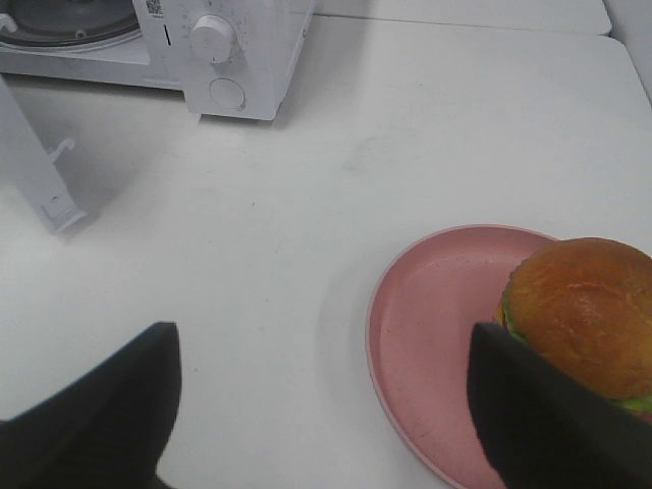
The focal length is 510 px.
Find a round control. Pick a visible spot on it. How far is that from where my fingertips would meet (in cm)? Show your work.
Where the fingertips would meet: pixel (327, 356), depth ~ 12.0 cm
Round control: pixel (214, 36), depth ~ 43.9 cm
Forward = object depth - fingertip depth = 43.9 - 12.0 = 31.9 cm
Right of the fingertips ~ -9.6 cm
Down from the fingertips ~ -19.3 cm
Distance = sqrt(forward**2 + right**2 + down**2) = sqrt(31.9**2 + (-9.6)**2 + (-19.3)**2) = 38.5 cm
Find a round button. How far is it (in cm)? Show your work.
Pixel: (227, 94)
Edges: (211, 93), (243, 93)
Size in pixels = 243 - 211 = 32 px
Real size ~ 3.3 cm
Depth = focal length * real size / size in pixels = 510 * 3.3 / 32 = 52.6 cm
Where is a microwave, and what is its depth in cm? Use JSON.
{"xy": [227, 53], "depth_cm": 45.2}
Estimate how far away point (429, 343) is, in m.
0.35
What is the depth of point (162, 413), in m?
0.11
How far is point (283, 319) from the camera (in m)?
0.38
